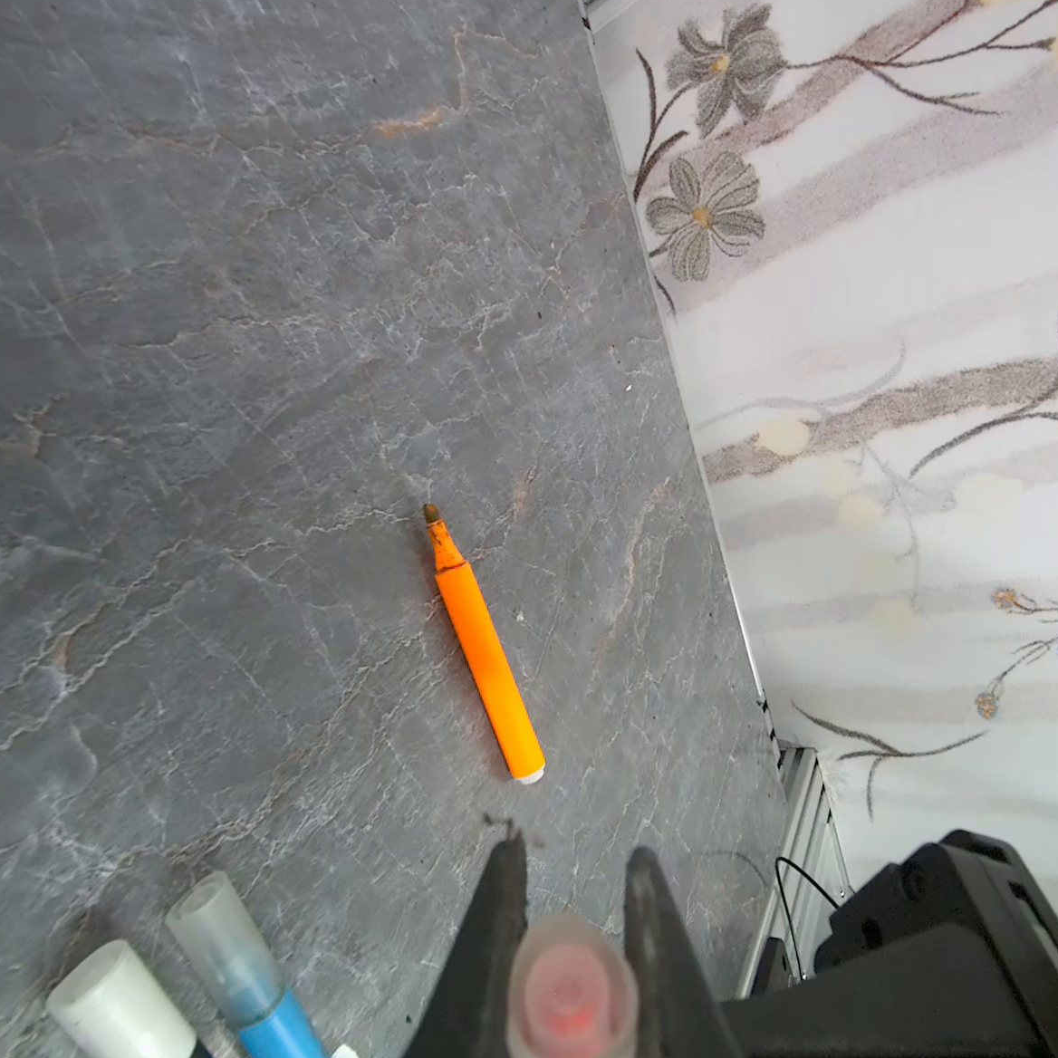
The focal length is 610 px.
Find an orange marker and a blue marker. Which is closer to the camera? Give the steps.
Orange marker: pixel (486, 647), depth: about 25.2 cm
Blue marker: pixel (281, 1023), depth: about 16.5 cm
Comparison: 16.5 < 25.2
Answer: blue marker
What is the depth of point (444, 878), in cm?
23.2
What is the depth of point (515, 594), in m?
0.29
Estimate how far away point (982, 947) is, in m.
0.12
